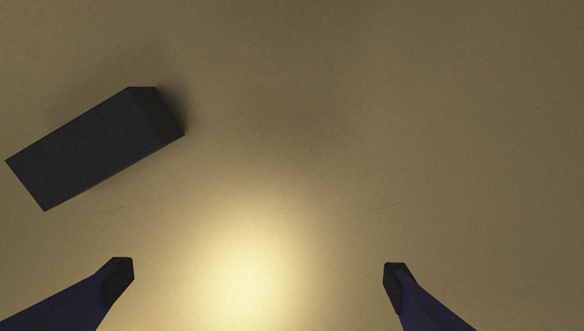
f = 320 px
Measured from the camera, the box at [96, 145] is 0.17 meters away.
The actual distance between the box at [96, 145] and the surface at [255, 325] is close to 0.16 meters.
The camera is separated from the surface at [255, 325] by 0.23 meters.
